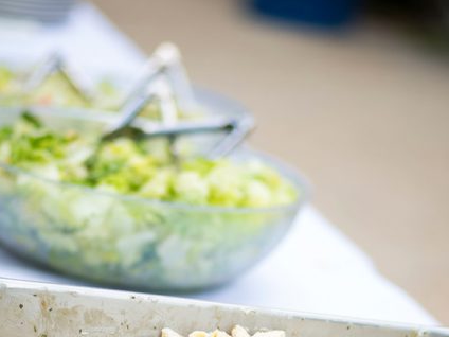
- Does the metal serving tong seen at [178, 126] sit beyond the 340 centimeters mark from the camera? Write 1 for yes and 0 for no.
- 0
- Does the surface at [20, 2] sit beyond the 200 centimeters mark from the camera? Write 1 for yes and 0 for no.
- 1
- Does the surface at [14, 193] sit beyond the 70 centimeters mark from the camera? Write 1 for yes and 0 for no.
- 1
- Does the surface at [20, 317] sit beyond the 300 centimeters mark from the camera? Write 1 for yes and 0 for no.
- 0
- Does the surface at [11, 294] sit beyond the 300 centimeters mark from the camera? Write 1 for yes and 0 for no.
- 0
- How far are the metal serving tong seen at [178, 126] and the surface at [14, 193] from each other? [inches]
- It's about 10.4 inches.
